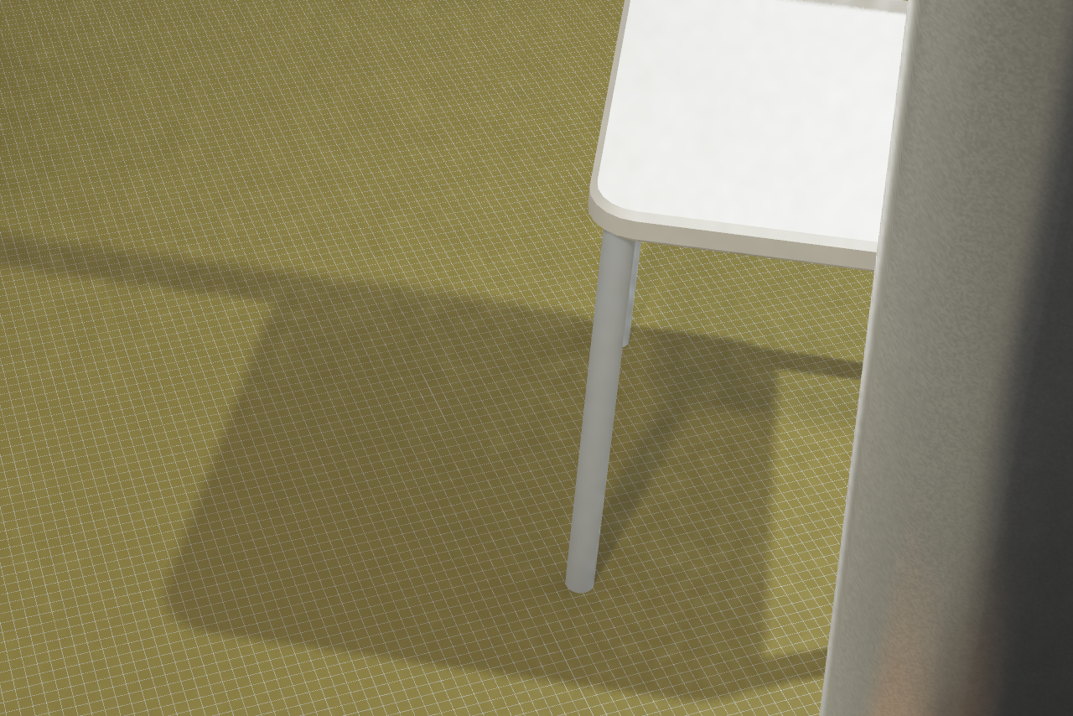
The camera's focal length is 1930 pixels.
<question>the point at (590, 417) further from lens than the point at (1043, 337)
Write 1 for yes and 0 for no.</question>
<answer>1</answer>
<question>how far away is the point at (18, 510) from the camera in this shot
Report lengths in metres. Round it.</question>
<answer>That's 1.9 m.</answer>
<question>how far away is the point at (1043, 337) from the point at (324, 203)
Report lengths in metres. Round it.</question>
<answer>I'd say 2.1 m.</answer>
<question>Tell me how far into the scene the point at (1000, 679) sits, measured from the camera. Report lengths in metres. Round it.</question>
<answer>0.4 m.</answer>
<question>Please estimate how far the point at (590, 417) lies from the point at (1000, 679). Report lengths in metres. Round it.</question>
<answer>Estimated: 1.4 m.</answer>
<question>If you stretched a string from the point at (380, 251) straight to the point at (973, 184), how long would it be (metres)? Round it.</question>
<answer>It's about 2.0 m.</answer>
